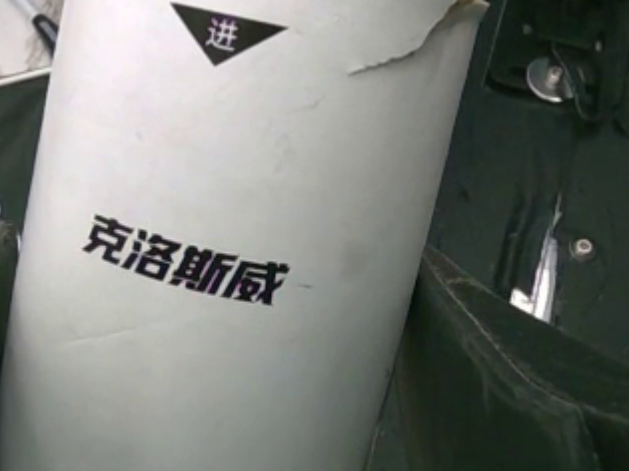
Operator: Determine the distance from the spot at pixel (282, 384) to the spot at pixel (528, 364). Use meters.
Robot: 0.030 meters
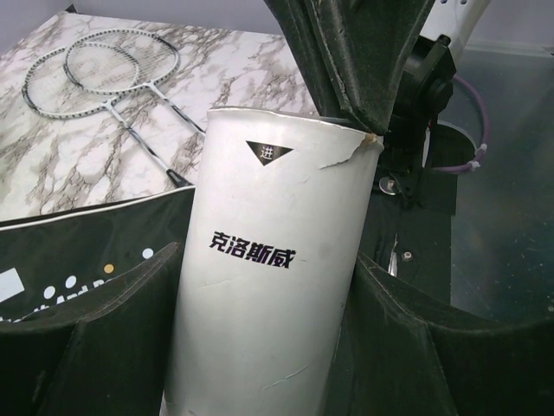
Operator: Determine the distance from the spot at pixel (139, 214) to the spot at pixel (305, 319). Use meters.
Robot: 0.300 meters
